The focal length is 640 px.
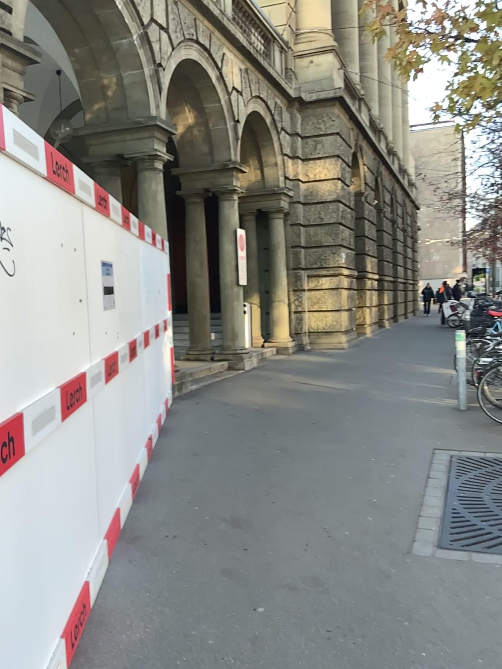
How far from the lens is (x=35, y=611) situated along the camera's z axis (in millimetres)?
2224

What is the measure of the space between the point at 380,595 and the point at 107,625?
51.4 inches

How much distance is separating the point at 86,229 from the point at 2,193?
53.3 inches

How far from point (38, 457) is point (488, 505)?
3229mm

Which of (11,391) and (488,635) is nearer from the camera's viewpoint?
(11,391)

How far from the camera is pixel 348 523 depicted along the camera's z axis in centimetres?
405

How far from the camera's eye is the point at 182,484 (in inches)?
190

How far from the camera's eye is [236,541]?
12.5 ft

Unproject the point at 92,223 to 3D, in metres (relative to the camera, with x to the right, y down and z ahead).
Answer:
(-0.86, -0.60, 3.49)

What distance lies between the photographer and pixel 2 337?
6.40 feet

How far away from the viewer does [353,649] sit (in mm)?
2678

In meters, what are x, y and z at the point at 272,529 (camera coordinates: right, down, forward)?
(0.13, 1.21, 3.97)

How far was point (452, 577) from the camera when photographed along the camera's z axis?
3.32 metres

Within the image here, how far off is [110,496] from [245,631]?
147 centimetres

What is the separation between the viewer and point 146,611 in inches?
119

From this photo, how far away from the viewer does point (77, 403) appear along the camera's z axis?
9.69 feet

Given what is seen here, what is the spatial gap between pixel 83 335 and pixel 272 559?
162cm

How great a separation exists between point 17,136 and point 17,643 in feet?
5.40

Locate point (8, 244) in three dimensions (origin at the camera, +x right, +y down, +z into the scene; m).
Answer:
(-0.76, -0.28, 2.02)
